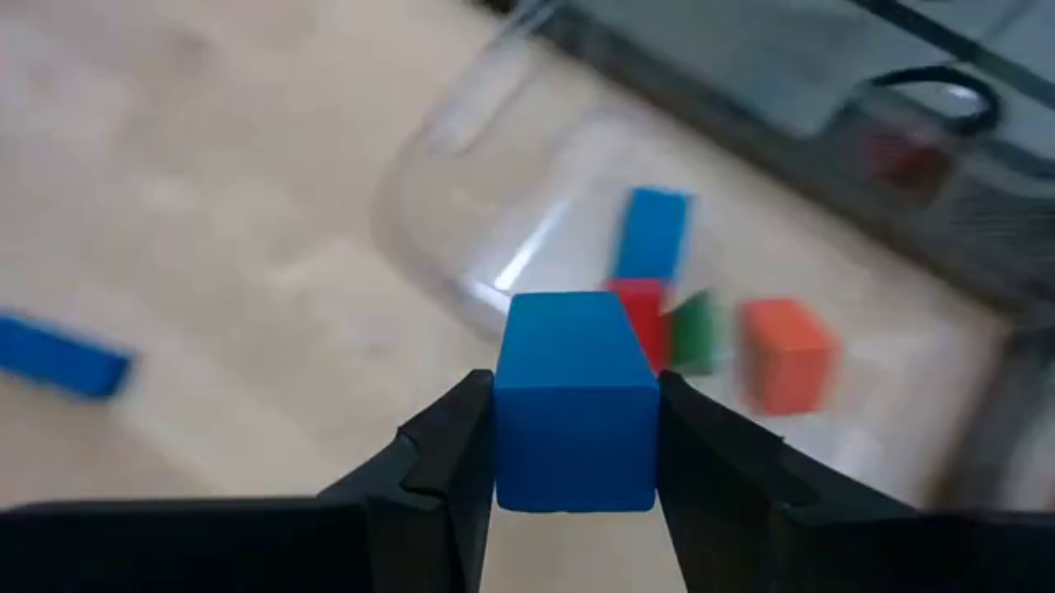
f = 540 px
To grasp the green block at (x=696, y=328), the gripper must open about 19 millimetres.
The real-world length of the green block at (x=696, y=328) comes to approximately 35 millimetres.
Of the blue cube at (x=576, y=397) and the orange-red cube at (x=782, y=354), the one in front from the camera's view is the blue cube.
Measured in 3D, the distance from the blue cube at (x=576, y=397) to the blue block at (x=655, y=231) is 189 millimetres.
